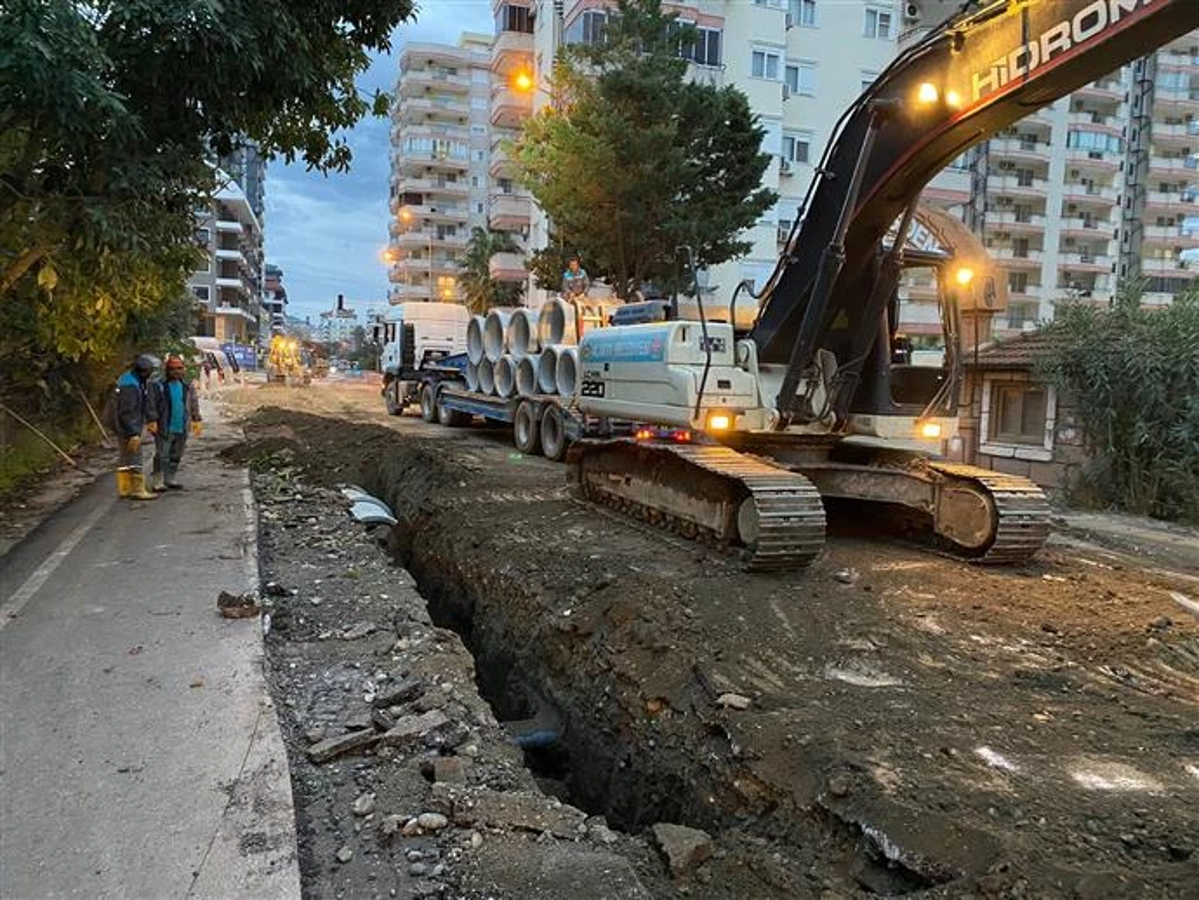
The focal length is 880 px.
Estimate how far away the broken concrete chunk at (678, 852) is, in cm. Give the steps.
Edge pixels: (652, 842), (713, 842)
True span ~ 25.6 cm
Apparent span = 713 - 652 = 61 px
Distance from the camera = focal length * true span / apparent span = 880 * 25.6 / 61 = 369.3 cm
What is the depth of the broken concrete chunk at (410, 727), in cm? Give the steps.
Edge pixels: (380, 743), (448, 717)
True span ~ 35.2 cm
Apparent span = sqrt((448 - 380)**2 + (743 - 717)**2) = 73 px
Distance from the camera = focal length * true span / apparent span = 880 * 35.2 / 73 = 424.3 cm
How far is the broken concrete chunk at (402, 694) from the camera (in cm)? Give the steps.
Edge pixels: (372, 702), (426, 685)
True span ~ 29.9 cm
Apparent span = sqrt((426 - 372)**2 + (702 - 685)**2) = 57 px
Distance from the camera = focal length * true span / apparent span = 880 * 29.9 / 57 = 461.6 cm
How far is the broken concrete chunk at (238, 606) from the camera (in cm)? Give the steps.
Edge pixels: (216, 604), (260, 607)
True span ~ 28.7 cm
Apparent span = sqrt((260 - 216)**2 + (607 - 604)**2) = 44 px
Distance from the camera = focal length * true span / apparent span = 880 * 28.7 / 44 = 574.0 cm
